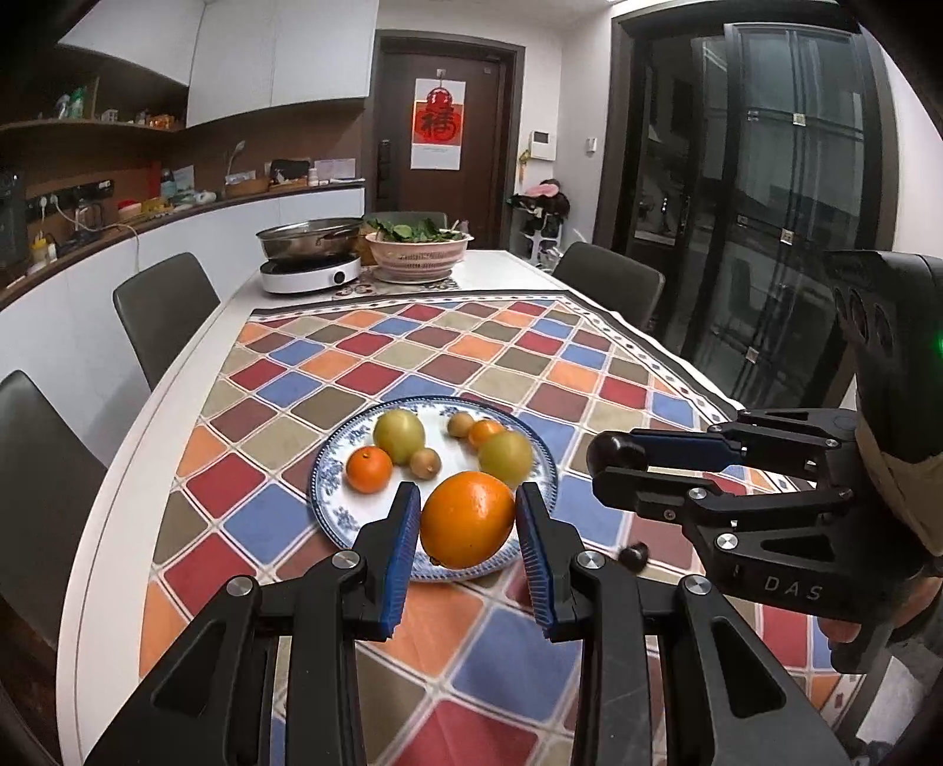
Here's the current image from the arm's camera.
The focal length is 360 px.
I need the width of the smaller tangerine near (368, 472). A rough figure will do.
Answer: 4 cm
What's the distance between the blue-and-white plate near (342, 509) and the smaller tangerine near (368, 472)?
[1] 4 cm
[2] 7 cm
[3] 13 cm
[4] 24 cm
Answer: 1
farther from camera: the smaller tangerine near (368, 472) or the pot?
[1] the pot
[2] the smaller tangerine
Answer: 1
